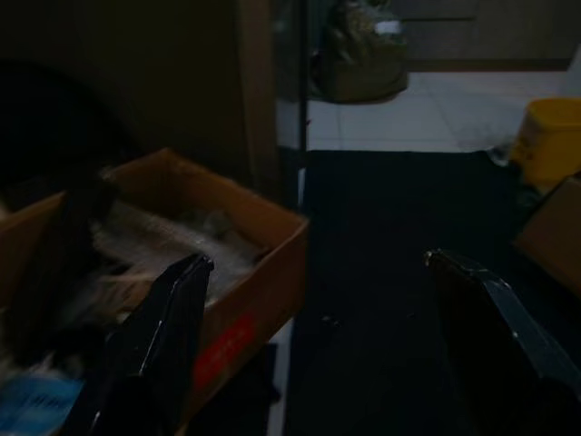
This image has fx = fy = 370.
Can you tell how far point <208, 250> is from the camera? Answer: About 19.1 in.
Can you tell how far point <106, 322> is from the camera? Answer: About 16.9 in.
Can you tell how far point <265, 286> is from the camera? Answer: About 17.8 in.
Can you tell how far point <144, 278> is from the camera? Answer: About 18.0 in.
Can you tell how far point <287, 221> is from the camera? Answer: About 19.7 in.
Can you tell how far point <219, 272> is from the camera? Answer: About 19.0 in.
